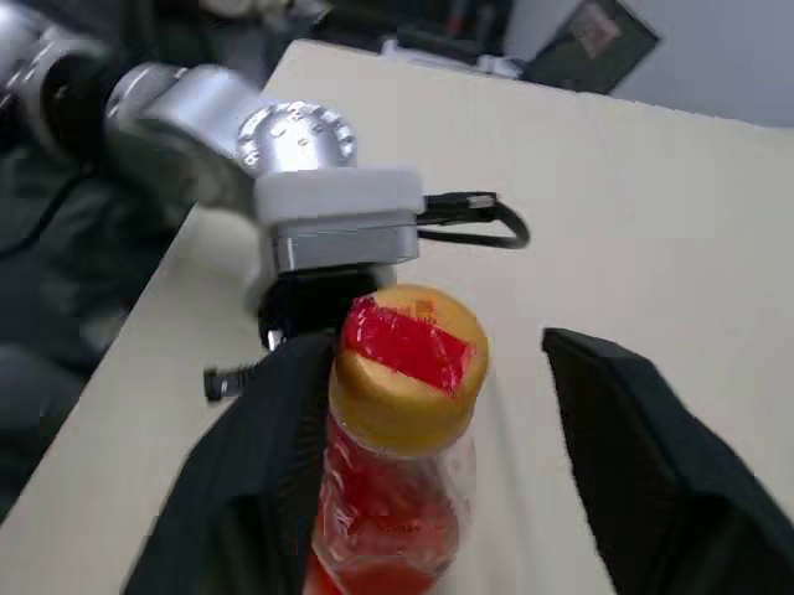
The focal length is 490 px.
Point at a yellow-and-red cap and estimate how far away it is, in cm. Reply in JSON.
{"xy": [410, 353], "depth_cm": 9.6}
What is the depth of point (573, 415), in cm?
9.0
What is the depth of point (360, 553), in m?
0.133
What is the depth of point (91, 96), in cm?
25.2
